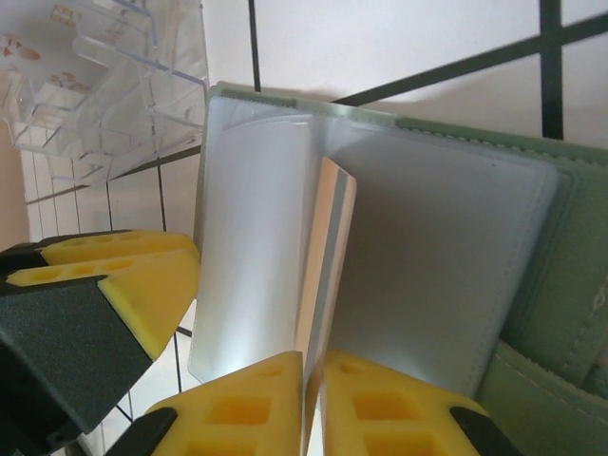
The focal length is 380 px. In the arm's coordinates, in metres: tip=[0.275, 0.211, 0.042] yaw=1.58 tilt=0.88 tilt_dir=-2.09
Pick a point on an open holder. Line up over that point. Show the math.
Open holder: pixel (546, 380)
Where the gripper would land: (371, 344)
Error right in the picture: about 0.044 m
Error up in the picture: about 0.003 m
Picture right, in the arm's axes = (cos(yaw), sin(yaw)) = (cos(1.58), sin(1.58)) = (-0.009, 1.000)
Picture up, in the arm's axes = (-sin(yaw), cos(yaw)) = (-1.000, -0.009)
Move = error right * picture right + error up * picture up = 0.044 * (-0.009, 1.000) + 0.003 * (-1.000, -0.009) = (-0.003, 0.044) m
New position = tip + move = (0.275, 0.211) + (-0.003, 0.044) = (0.272, 0.255) m
Length of the move = sqrt((-0.003)^2 + 0.044^2) = 0.044 m
Lined up to begin with (within 0.02 m)? 0.044 >= 0.02, so no
